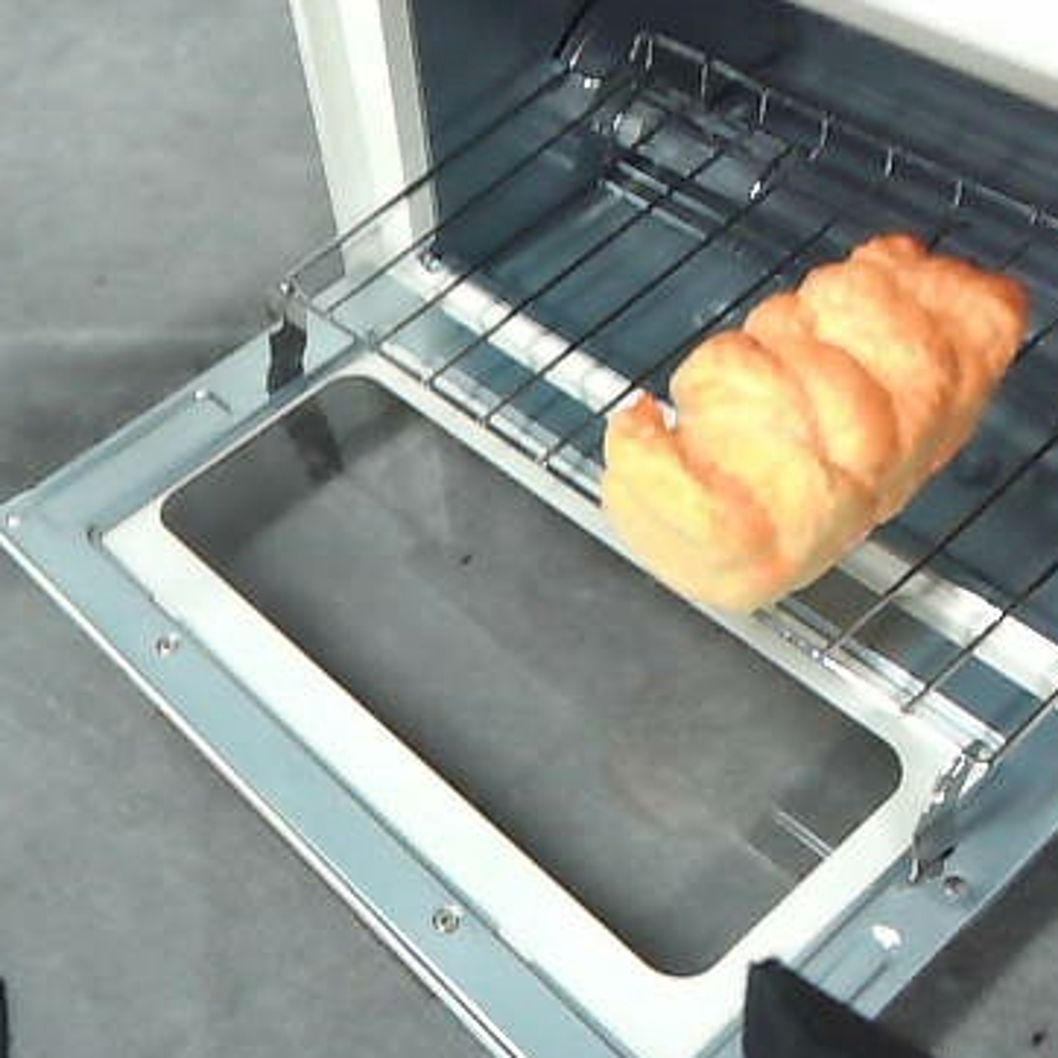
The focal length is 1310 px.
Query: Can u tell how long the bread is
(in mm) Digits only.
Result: 100
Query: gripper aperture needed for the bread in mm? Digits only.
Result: 56
